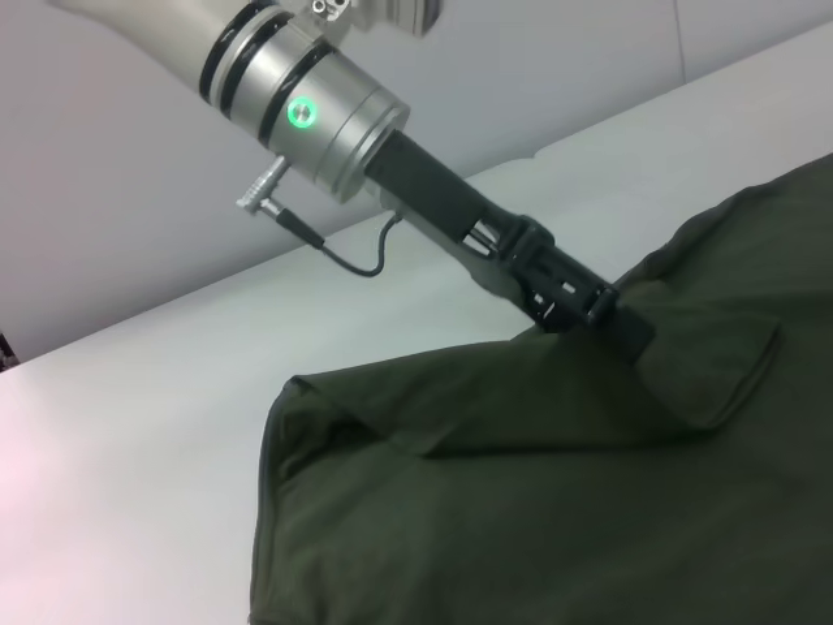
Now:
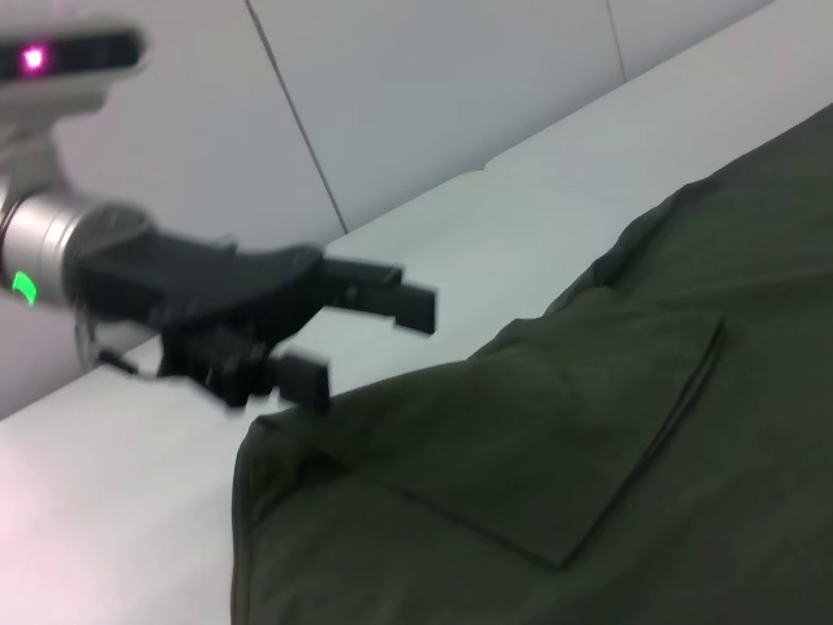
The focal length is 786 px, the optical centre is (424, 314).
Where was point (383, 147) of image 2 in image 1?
[434, 126]
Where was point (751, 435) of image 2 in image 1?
[806, 440]
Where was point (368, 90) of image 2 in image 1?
[426, 66]
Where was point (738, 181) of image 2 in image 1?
[800, 190]
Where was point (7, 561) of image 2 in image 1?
[28, 495]
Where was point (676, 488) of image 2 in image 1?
[724, 485]
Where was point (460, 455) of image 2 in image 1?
[498, 432]
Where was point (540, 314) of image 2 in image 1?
hidden
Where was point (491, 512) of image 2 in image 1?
[528, 491]
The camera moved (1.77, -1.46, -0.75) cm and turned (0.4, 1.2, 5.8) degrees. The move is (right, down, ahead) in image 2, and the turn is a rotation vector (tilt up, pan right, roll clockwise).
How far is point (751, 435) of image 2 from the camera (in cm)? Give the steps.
Same point in image 1: (806, 440)
Lens distortion: small
Corrected for the turn = (806, 440) rotated by (-0.4, -1.2, -5.8) degrees = (797, 406)
Disparity in x = 797 - 751 = 46 px
Pixels from centre = 797 - 424 = 373 px
Depth = (focal length * move right - pixels from centre * move ahead) / disparity = (786 * 1.77 - 373 * (-0.75)) / 46 = (1391.22 - (-279.75)) / 46 = 1670.97 / 46 = 36.3 cm
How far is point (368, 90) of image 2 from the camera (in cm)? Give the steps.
Same point in image 1: (426, 66)
Lens distortion: small
Corrected for the turn = (426, 66) rotated by (-0.4, -1.2, -5.8) degrees = (385, 74)
Disparity in x = 385 - 368 = 17 px
Pixels from centre = 385 - 424 = -39 px
Depth = (focal length * move right - pixels from centre * move ahead) / disparity = (786 * 1.77 - (-39) * (-0.75)) / 17 = (1391.22 - 29.25) / 17 = 1361.97 / 17 = 80.1 cm
